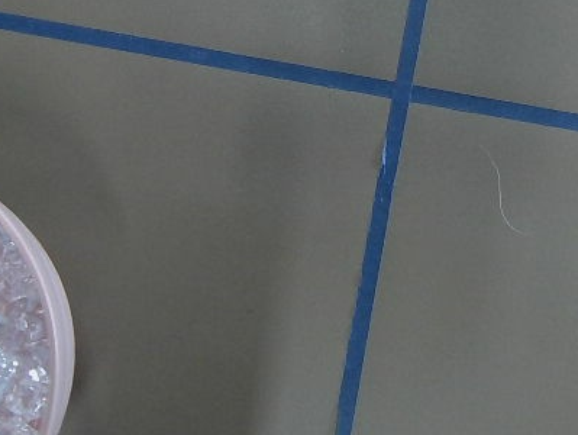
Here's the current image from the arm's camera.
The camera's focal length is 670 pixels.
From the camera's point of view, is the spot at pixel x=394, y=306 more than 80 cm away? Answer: No.
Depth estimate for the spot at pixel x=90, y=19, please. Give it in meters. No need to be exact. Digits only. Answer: 0.40
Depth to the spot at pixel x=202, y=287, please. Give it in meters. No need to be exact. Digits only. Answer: 0.38
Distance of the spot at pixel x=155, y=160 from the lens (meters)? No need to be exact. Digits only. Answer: 0.39
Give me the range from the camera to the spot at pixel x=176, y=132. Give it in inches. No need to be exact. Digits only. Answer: 15
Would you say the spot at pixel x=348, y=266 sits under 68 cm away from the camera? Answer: Yes.
